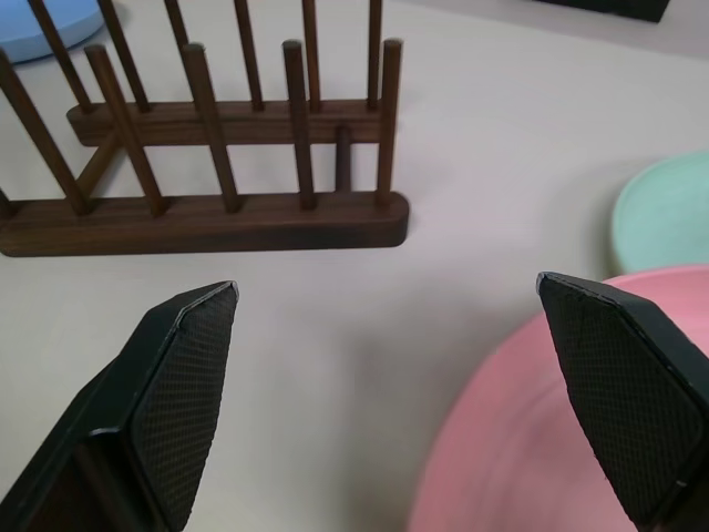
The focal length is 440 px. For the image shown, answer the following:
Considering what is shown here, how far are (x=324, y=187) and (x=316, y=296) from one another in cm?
7.5

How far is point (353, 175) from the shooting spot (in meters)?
0.26

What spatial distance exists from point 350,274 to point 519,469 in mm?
109

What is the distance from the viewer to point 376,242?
21.2 centimetres

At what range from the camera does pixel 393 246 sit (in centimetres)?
21.7

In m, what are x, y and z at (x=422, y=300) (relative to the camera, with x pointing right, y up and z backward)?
(0.033, -0.016, -0.199)

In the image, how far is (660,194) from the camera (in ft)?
0.75

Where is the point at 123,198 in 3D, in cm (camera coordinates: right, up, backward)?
(-11.5, 3.4, -22.0)

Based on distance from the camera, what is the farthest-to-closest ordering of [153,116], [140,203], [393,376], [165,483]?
[153,116], [140,203], [393,376], [165,483]

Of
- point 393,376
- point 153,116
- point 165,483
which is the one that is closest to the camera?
point 165,483

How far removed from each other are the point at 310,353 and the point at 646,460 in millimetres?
132

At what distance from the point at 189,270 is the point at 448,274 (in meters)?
0.13

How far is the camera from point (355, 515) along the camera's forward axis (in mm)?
144

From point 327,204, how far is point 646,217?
0.16m

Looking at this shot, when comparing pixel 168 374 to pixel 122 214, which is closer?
pixel 168 374

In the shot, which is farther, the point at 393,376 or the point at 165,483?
the point at 393,376

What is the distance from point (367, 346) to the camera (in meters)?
0.18

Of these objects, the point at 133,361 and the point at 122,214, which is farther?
the point at 122,214

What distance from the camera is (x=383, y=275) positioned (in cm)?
21.1

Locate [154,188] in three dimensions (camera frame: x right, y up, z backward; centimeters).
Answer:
(-9.1, 3.6, -20.2)

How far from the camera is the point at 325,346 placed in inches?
7.30

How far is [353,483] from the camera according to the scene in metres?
0.15

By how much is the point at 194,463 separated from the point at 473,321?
0.14m
